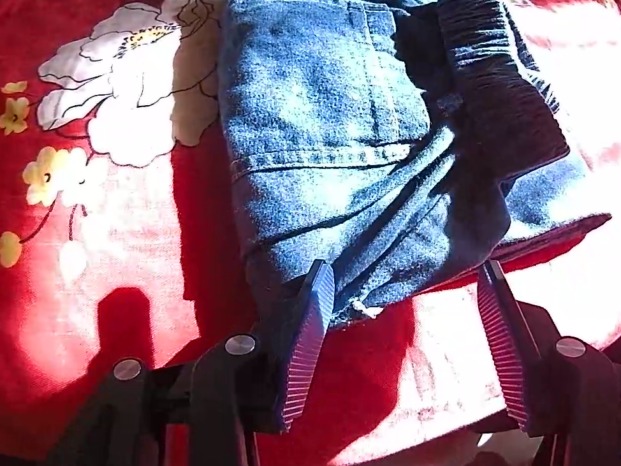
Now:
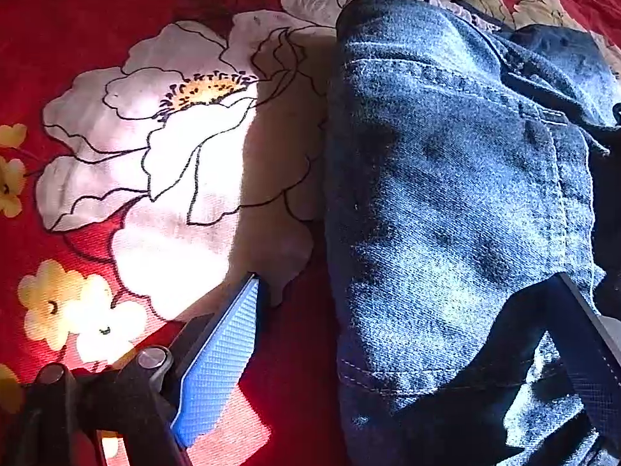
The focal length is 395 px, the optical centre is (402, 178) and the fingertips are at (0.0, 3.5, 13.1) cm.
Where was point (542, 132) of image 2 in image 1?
[359, 18]
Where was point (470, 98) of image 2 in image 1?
[305, 1]
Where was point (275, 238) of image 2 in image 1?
[194, 108]
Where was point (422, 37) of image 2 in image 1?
out of view
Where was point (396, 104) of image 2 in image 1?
[254, 11]
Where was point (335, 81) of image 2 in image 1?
[224, 12]
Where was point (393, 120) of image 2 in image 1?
[252, 19]
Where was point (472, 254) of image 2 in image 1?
[302, 80]
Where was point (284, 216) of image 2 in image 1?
[200, 95]
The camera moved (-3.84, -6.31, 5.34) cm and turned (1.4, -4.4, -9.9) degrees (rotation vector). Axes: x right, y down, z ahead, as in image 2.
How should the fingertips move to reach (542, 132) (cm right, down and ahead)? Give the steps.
In image 1: (359, 18)
Lens distortion: small
With the camera's turn undone = (359, 18) rotated by (-1.4, 4.4, 9.9) degrees = (417, 27)
Parallax in x = 417 - 542 = -125 px
Pixels from centre = 417 - 402 = 15 px
Depth = (focal length * move right - pixels from centre * move ahead) / parallax = (395 * (-3.84) - 15 * 5.34) / (-125) = (-1516.8 - 80.1) / (-125) = -1596.9 / (-125) = 12.8 cm
Right of the camera ≈ 4.8 cm
Down from the camera ≈ -1.5 cm
From the fingertips = (right, down, depth) - fingertips = (4.8, -1.5, 12.8) - (0.0, 3.5, 13.1) = (4.8, -5.0, -0.3) cm
Would closing now pinch that exact spot? no
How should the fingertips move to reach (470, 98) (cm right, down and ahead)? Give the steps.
In image 1: (305, 1)
Lens distortion: too large to triangulate
Estimated depth ≈ 12.4 cm
Right of the camera = (x - centre x) * depth / focal length = (470 - 402) * 12.4 / 395 = 2.1 cm
Down from the camera = (y - centre y) * depth / focal length = (98 - 178) * 12.4 / 395 = -2.5 cm
From the fingertips = (right, down, depth) - fingertips = (2.1, -2.5, 12.4) - (0.0, 3.5, 13.1) = (2.1, -6.0, -0.7) cm
Would closing now pinch that exact spot? no
